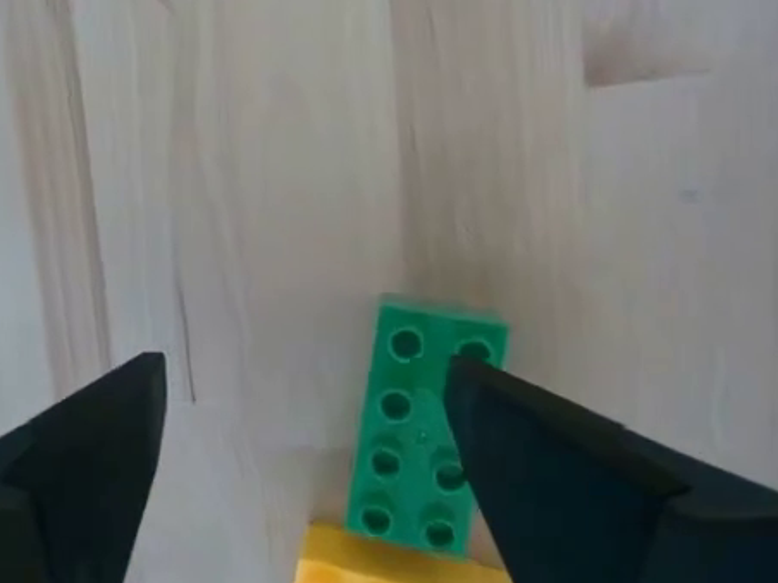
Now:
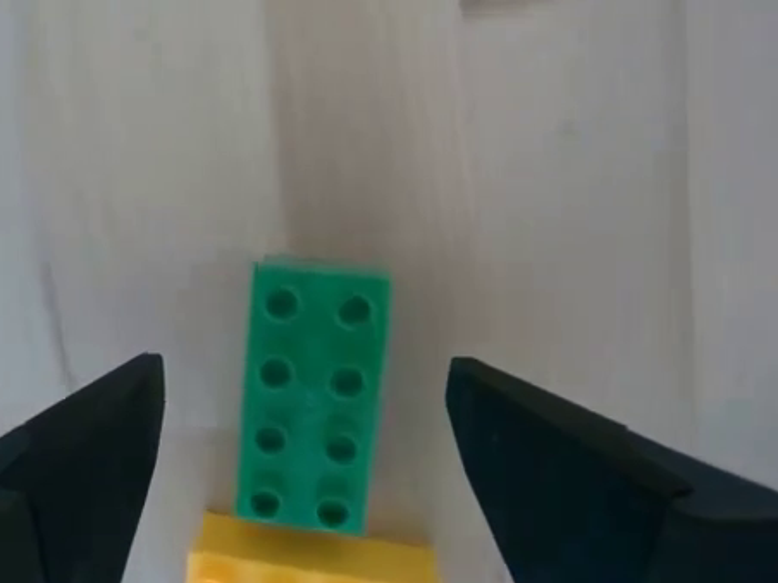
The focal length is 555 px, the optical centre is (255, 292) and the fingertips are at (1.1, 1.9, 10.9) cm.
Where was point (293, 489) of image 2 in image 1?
[402, 510]
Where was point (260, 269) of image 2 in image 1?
[386, 309]
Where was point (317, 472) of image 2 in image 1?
[426, 496]
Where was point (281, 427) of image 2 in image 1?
[396, 453]
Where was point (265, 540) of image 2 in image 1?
[369, 554]
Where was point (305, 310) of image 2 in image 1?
[427, 351]
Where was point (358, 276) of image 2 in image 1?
[479, 322]
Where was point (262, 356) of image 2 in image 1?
[383, 389]
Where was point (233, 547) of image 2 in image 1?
[338, 558]
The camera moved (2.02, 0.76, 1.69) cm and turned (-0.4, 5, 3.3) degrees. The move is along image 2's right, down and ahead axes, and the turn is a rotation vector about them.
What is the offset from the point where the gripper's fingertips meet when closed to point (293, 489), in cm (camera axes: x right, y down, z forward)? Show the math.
Match in image 1: (402, 510)
Lens distortion: small
With the camera's turn undone = (402, 510) rotated by (0.4, -5, -3.3) degrees = (363, 494)
Parallax in x = 363 - 293 = 70 px
Pixels from centre = 363 - 255 = 108 px
Depth = (focal length * move right - pixels from centre * move ahead) / parallax = (555 * 2.02 - 108 * 1.69) / 70 = (1121.1 - 182.52) / 70 = 938.58 / 70 = 13.4 cm
Right of the camera = (x - centre x) * depth / focal length = (293 - 255) * 13.4 / 555 = 0.9 cm
Down from the camera = (y - centre y) * depth / focal length = (489 - 292) * 13.4 / 555 = 4.8 cm
From the fingertips = (right, down, depth) - fingertips = (0.9, 4.8, 13.4) - (1.1, 1.9, 10.9) = (-0.2, 2.9, 2.5) cm
Would closing now pinch that exact spot? no
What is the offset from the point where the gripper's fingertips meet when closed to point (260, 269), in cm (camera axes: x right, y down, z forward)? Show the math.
Match in image 1: (386, 309)
Lens distortion: small
With the camera's turn undone = (386, 309) rotated by (0.4, -5, -3.3) degrees = (336, 299)
Parallax in x = 336 - 260 = 76 px
Pixels from centre = 336 - 255 = 81 px
Depth = (focal length * move right - pixels from centre * move ahead) / parallax = (555 * 2.02 - 81 * 1.69) / 76 = (1121.1 - 136.89) / 76 = 984.21 / 76 = 13.0 cm
Right of the camera = (x - centre x) * depth / focal length = (260 - 255) * 13.0 / 555 = 0.1 cm
Down from the camera = (y - centre y) * depth / focal length = (269 - 292) * 13.0 / 555 = -0.5 cm
From the fingertips = (right, down, depth) - fingertips = (0.1, -0.5, 13.0) - (1.1, 1.9, 10.9) = (-1.0, -2.4, 2.1) cm
Would closing now pinch that exact spot? no
